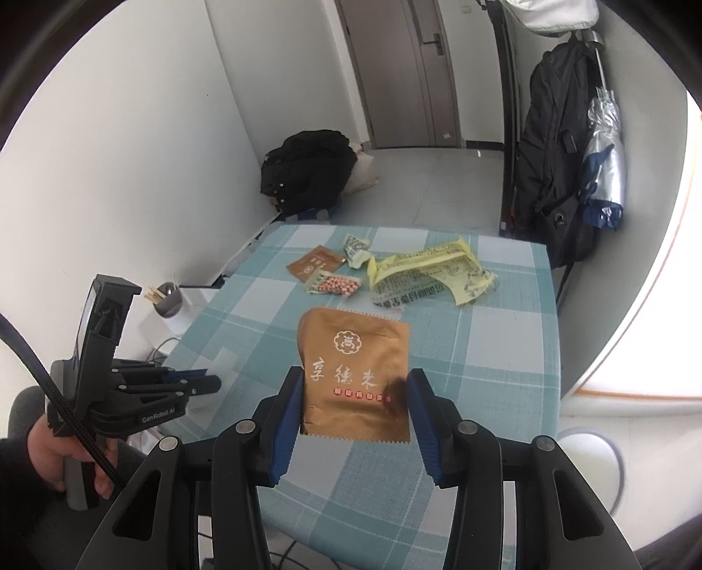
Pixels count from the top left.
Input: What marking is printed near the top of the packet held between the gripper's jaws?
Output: A white flower-shaped emblem with a character inside it is printed there.
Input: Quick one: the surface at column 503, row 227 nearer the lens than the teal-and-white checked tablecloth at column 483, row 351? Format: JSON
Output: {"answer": false}
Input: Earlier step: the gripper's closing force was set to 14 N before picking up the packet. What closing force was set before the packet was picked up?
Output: 14 N
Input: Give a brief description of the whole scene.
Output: A gripper holds up a packet over a cloth-covered table with several other wrappers and packets lying on it. On the left, a hand holds a second gripper. Behind the table are a closed door, a dark pile on the floor and a black backpack hanging near an umbrella.
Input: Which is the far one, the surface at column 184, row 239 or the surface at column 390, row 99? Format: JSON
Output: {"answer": "surface at column 390, row 99"}
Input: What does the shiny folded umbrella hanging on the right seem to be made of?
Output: Silver-coated fabric
